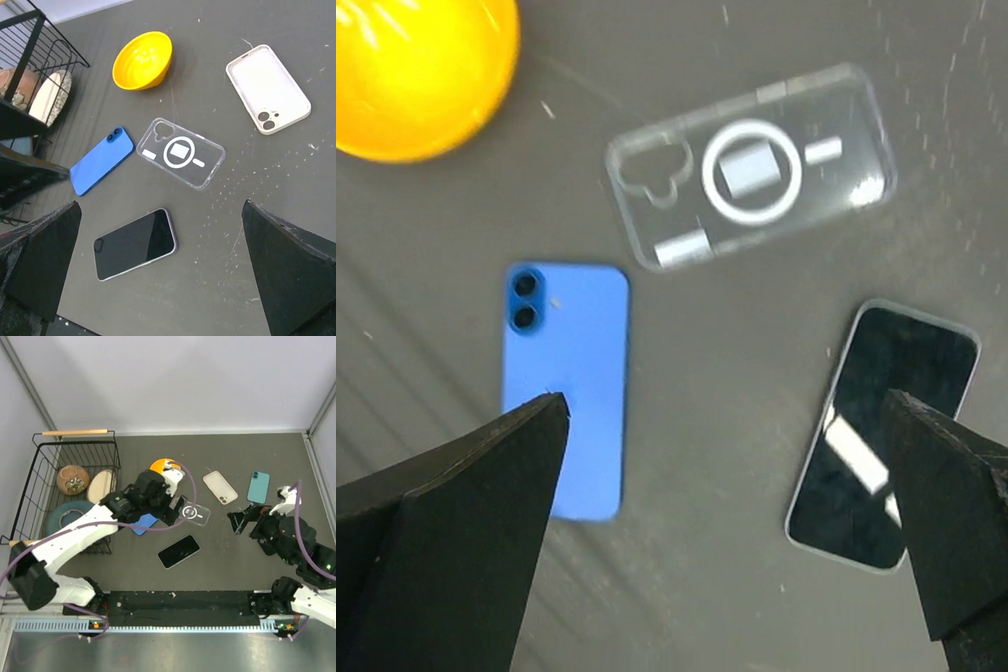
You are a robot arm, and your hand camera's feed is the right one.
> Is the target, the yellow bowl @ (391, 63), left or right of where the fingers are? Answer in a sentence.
For alignment with the yellow bowl @ (391, 63), the direction of travel is left.
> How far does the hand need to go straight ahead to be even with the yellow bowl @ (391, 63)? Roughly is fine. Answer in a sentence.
The yellow bowl @ (391, 63) lies ahead of the gripper tips, along the gripper axis, by 0.22 m.
